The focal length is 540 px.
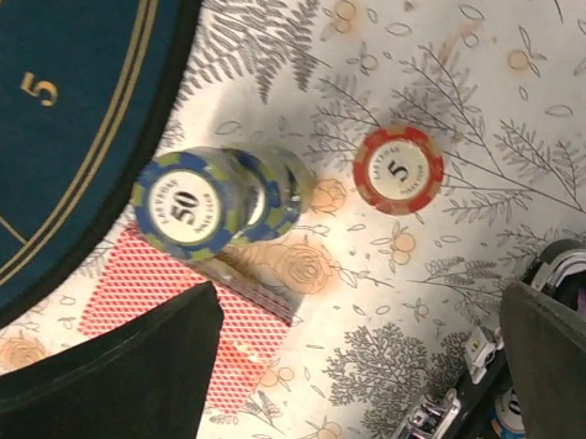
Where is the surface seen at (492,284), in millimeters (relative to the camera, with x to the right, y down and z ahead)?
(98, 32, 252)

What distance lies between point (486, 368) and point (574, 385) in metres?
0.141

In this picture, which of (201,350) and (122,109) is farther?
(122,109)

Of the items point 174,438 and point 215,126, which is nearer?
point 174,438

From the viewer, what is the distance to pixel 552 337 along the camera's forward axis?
10.2 cm

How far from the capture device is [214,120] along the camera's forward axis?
0.258 meters

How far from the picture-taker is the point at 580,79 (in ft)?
0.719

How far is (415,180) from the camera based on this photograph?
23.0 cm

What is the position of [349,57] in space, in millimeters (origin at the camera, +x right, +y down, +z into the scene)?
(26, -72, 238)

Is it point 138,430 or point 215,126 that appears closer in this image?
point 138,430

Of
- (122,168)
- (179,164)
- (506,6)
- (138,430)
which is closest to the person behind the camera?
(138,430)

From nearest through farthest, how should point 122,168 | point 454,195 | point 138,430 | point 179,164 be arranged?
point 138,430 < point 179,164 < point 454,195 < point 122,168

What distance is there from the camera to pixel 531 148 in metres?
0.231

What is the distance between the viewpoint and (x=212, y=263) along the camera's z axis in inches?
10.49

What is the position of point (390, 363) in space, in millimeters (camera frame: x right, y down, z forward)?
(51, 75, 275)

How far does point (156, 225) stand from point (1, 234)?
0.134 metres

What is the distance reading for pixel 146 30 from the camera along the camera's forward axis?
0.249m

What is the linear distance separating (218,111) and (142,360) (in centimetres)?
17.2

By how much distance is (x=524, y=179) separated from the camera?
0.235m

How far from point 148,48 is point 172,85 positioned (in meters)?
0.019

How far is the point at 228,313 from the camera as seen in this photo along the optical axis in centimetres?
26.0

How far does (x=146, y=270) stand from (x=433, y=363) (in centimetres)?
15.1

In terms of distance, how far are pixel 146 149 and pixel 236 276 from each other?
0.243 feet
